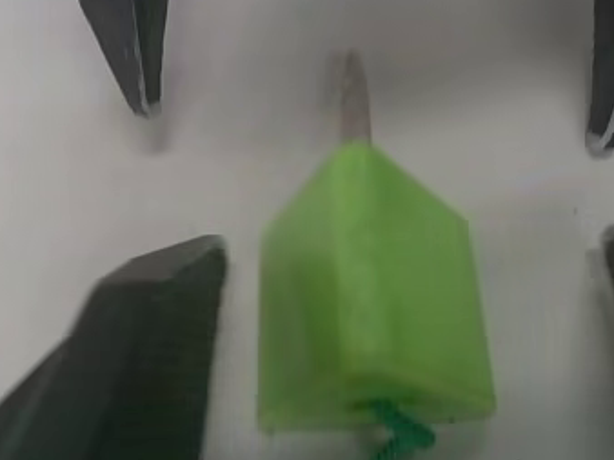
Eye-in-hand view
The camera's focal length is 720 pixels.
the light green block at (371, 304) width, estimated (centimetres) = 2.9
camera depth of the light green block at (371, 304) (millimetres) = 77
